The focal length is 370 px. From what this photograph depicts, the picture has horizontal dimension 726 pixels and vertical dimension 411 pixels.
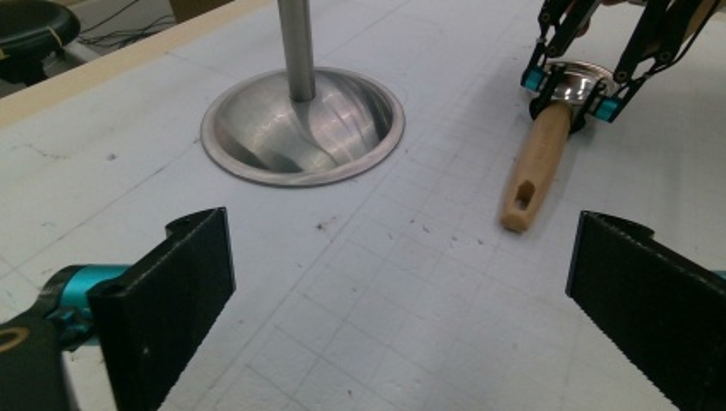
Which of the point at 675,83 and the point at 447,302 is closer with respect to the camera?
the point at 447,302

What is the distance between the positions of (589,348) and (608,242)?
0.389 feet

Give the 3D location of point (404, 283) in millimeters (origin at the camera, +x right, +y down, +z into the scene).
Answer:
(21, 40, 190)

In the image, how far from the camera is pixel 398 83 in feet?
1.080

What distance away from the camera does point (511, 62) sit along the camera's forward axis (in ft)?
1.194

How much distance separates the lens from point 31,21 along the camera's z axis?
85.9 cm

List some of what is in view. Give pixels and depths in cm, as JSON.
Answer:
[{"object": "steel bowl", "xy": [576, 83], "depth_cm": 27.6}, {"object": "handle", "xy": [536, 168], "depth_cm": 23.1}]

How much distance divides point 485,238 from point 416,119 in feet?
0.397

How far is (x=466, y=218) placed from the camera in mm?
222

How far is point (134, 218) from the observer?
0.214 meters

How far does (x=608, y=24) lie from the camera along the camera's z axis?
43.2 centimetres

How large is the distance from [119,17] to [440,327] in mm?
1993

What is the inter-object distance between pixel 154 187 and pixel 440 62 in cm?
27.4

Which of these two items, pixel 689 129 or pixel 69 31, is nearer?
pixel 689 129

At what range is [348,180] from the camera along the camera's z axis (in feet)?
0.789

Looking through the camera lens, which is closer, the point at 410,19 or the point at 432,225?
the point at 432,225

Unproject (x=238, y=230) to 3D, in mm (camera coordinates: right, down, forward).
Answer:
(-70, 14, 210)

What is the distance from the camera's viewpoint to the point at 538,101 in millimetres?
280
